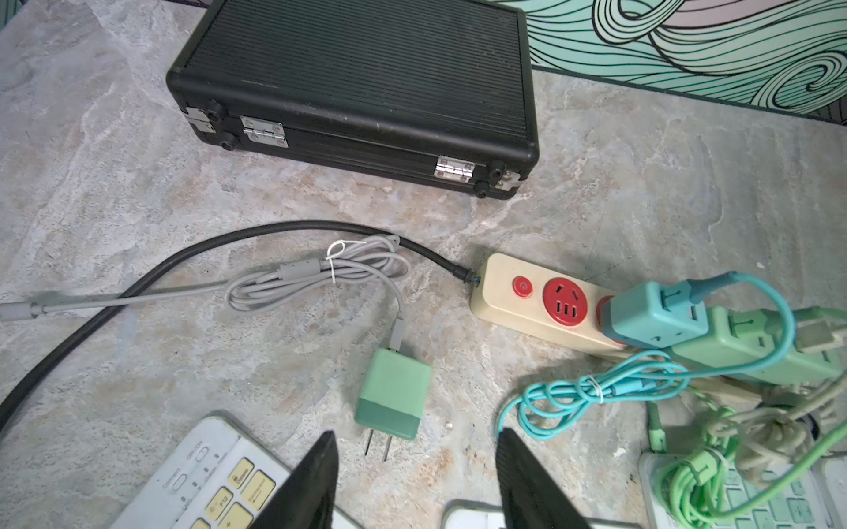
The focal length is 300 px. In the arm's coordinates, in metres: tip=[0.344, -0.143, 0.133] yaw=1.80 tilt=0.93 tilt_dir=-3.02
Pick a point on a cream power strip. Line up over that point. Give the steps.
Cream power strip: pixel (499, 298)
Going straight down, the gripper lands at: (395, 431)
Error right in the image: about 0.077 m
Error up in the image: about 0.086 m
Image right, in the arm's axes = (cos(yaw), sin(yaw)) = (cos(1.80), sin(1.80)) = (-0.227, 0.974)
Image up, in the arm's axes = (-sin(yaw), cos(yaw)) = (-0.974, -0.227)
Move = error right * image right + error up * image up = 0.077 * (-0.227, 0.974) + 0.086 * (-0.974, -0.227) = (-0.101, 0.055) m
New position = tip + move = (0.344, -0.143) + (-0.101, 0.055) = (0.243, -0.088) m
Length of the move = sqrt((-0.101)^2 + 0.055^2) = 0.115 m
Already lined up (within 0.02 m)? 0.115 >= 0.02, so no
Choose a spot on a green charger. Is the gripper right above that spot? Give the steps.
Green charger: pixel (394, 398)
Going straight down, the gripper lands at: (395, 431)
Error right in the image: about -0.001 m
Error up in the image: about 0.018 m
Image right, in the arm's axes = (cos(yaw), sin(yaw)) = (cos(1.80), sin(1.80)) = (-0.227, 0.974)
Image up, in the arm's axes = (-sin(yaw), cos(yaw)) = (-0.974, -0.227)
Move = error right * image right + error up * image up = -0.001 * (-0.227, 0.974) + 0.018 * (-0.974, -0.227) = (-0.017, -0.005) m
New position = tip + move = (0.344, -0.143) + (-0.017, -0.005) = (0.327, -0.148) m
Length of the move = sqrt((-0.017)^2 + (-0.005)^2) = 0.018 m
Lined up (within 0.02 m)? 0.018 < 0.02, so yes
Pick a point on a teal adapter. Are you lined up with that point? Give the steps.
Teal adapter: pixel (650, 316)
Going straight down, the gripper lands at: (395, 431)
Error right in the image: about 0.157 m
Error up in the image: about 0.061 m
Image right, in the arm's axes = (cos(yaw), sin(yaw)) = (cos(1.80), sin(1.80)) = (-0.227, 0.974)
Image up, in the arm's axes = (-sin(yaw), cos(yaw)) = (-0.974, -0.227)
Move = error right * image right + error up * image up = 0.157 * (-0.227, 0.974) + 0.061 * (-0.974, -0.227) = (-0.095, 0.139) m
New position = tip + move = (0.344, -0.143) + (-0.095, 0.139) = (0.249, -0.004) m
Length of the move = sqrt((-0.095)^2 + 0.139^2) = 0.168 m
Lined up (within 0.02 m)? 0.168 >= 0.02, so no
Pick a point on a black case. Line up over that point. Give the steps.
Black case: pixel (362, 82)
Going straight down, the gripper lands at: (395, 431)
Error right in the image: about -0.039 m
Error up in the image: about 0.246 m
Image right, in the arm's axes = (cos(yaw), sin(yaw)) = (cos(1.80), sin(1.80)) = (-0.227, 0.974)
Image up, in the arm's axes = (-sin(yaw), cos(yaw)) = (-0.974, -0.227)
Move = error right * image right + error up * image up = -0.039 * (-0.227, 0.974) + 0.246 * (-0.974, -0.227) = (-0.231, -0.094) m
New position = tip + move = (0.344, -0.143) + (-0.231, -0.094) = (0.113, -0.237) m
Length of the move = sqrt((-0.231)^2 + (-0.094)^2) = 0.249 m
Already lined up (within 0.02 m)? 0.249 >= 0.02, so no
